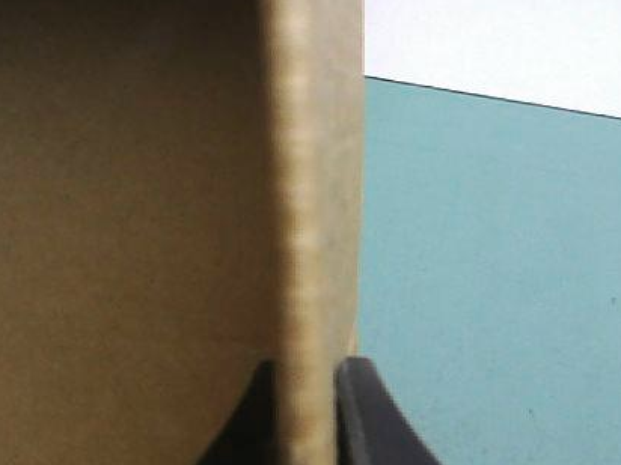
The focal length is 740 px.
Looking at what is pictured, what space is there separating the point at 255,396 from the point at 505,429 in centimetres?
32.1

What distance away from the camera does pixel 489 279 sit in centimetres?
44.0

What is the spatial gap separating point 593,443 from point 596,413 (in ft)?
0.055

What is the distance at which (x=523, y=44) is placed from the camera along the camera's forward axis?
529 millimetres

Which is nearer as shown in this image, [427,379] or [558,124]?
[427,379]

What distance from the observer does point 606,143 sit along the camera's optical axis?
0.496m

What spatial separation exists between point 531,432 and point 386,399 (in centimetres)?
32.1

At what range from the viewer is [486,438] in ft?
1.289

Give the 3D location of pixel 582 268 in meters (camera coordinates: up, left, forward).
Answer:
(-0.021, -0.162, 0.446)

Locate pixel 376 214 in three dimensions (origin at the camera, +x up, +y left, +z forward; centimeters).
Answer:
(1.1, -4.0, 45.9)

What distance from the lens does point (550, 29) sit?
53.7cm

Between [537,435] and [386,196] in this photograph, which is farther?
[386,196]

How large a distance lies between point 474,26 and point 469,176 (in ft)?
0.419

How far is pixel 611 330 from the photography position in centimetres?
42.7

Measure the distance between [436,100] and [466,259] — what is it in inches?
4.87

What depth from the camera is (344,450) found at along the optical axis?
0.301 ft

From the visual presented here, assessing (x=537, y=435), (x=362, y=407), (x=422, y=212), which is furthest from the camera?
(x=422, y=212)

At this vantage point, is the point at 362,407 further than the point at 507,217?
No

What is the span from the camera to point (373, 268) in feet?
1.441

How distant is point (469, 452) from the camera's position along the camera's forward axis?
15.31 inches

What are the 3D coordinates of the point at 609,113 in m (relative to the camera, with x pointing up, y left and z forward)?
(0.080, -0.202, 0.505)

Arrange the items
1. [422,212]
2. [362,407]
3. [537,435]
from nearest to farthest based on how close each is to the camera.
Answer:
1. [362,407]
2. [537,435]
3. [422,212]

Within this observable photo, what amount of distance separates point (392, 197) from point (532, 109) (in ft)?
0.411
